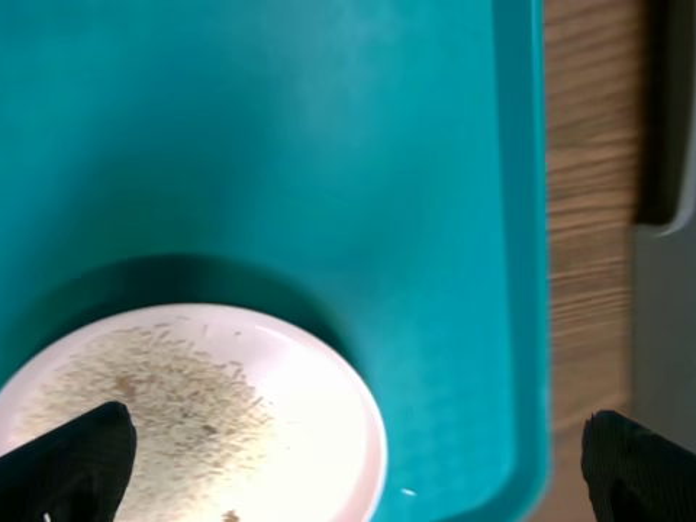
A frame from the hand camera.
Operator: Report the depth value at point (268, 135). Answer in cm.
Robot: Its depth is about 20.6cm.
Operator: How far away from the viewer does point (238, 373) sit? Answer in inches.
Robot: Close to 9.2in.
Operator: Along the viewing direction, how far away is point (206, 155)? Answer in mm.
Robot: 204mm, roughly.
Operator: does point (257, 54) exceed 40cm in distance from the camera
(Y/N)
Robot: N
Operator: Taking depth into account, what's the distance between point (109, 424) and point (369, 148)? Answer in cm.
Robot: Just about 16.1cm.
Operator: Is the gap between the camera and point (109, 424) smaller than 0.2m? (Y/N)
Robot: Y
